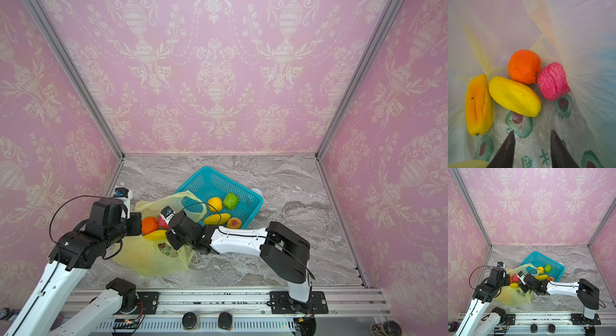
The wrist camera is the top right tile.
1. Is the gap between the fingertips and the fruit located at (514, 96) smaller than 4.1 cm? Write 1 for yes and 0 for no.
0
